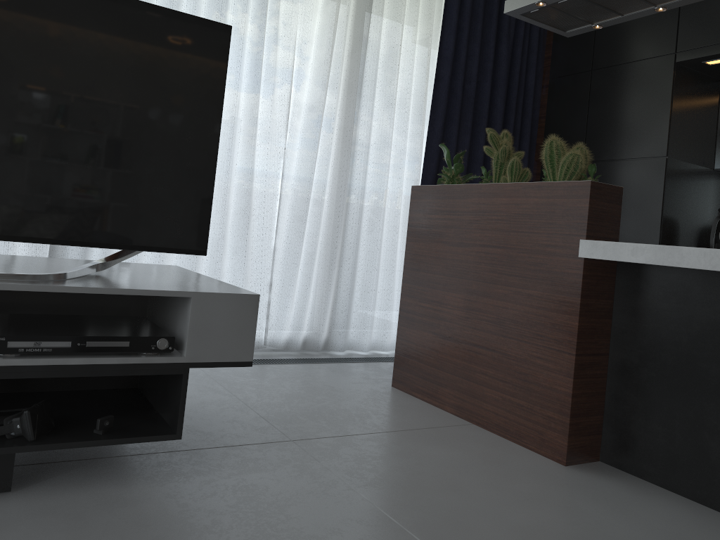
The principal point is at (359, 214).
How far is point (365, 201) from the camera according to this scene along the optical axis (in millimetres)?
3759

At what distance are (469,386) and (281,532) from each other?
125 cm

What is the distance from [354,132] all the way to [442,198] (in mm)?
1011

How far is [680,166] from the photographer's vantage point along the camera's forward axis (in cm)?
359

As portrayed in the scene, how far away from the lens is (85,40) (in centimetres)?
168

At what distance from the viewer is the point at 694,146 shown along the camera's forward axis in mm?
3660

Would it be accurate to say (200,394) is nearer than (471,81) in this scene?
Yes

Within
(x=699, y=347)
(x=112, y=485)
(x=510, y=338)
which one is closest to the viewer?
(x=112, y=485)

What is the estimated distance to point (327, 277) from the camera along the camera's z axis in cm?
357

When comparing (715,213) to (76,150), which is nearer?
(76,150)

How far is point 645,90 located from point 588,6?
1189 mm

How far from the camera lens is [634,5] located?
2.67m

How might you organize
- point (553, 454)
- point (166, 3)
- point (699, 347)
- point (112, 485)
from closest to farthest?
point (112, 485) < point (699, 347) < point (553, 454) < point (166, 3)

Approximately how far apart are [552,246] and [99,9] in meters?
1.64

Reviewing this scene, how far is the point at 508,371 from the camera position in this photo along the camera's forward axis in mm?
2340

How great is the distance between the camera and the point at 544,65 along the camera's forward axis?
440cm

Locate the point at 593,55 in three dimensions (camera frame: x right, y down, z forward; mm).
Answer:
(1518, -1030, 4032)

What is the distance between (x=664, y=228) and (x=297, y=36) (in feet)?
7.67

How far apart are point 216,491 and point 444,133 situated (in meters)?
2.83

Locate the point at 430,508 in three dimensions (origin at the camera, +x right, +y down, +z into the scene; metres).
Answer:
(0.19, 0.77, 1.64)

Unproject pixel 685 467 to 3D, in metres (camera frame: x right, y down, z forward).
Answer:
(1.00, 0.78, 1.91)

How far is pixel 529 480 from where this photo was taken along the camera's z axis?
1.91 m

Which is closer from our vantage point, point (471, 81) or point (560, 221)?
point (560, 221)
